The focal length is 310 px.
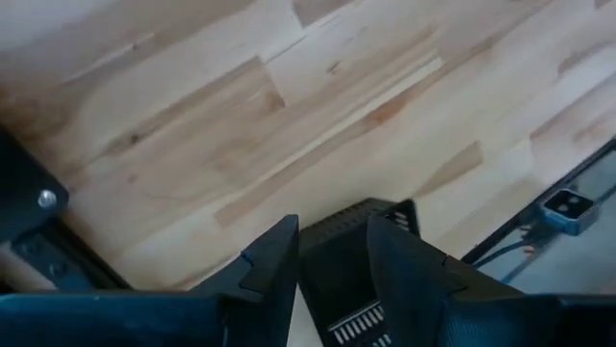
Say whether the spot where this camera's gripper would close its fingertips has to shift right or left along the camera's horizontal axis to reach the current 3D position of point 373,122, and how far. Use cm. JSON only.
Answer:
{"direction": "right", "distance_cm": 4.8}

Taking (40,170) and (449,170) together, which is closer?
(40,170)

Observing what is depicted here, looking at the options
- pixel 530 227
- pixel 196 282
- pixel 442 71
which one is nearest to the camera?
pixel 196 282

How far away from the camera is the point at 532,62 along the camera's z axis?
332 mm

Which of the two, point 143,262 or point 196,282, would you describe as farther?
point 196,282

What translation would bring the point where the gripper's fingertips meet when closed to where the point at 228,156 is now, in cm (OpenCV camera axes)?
(-7.5, -3.5, 13.8)

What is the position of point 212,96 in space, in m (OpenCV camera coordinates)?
(-0.073, -0.059, 0.230)

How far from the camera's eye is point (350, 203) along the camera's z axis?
303 millimetres

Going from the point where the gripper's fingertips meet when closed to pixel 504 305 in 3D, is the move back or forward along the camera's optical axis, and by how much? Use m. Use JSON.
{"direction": "back", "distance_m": 0.065}

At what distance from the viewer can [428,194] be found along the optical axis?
334mm

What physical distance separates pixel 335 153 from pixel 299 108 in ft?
0.173

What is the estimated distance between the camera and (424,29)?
0.903 ft

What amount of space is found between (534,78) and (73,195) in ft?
1.471

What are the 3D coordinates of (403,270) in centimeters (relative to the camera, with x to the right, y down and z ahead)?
(2.3, 2.3, 7.6)

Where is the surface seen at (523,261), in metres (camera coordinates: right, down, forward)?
(0.296, 0.118, 0.430)

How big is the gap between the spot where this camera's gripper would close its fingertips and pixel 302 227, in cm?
18.5

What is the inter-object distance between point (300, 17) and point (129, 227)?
0.207 meters

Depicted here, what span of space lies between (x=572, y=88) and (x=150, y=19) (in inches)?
17.59

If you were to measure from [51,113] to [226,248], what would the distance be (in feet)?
0.516

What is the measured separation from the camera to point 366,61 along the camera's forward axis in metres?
0.265

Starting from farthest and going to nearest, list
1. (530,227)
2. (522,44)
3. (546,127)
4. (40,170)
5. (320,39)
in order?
1. (530,227)
2. (546,127)
3. (522,44)
4. (320,39)
5. (40,170)

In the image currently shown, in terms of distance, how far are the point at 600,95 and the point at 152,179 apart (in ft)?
1.699

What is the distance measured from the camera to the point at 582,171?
16.52 inches

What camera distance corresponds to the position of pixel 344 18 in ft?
0.812

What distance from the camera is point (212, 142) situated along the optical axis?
0.240 metres

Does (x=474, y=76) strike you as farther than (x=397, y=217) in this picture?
Yes

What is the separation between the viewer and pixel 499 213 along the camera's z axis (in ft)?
1.264
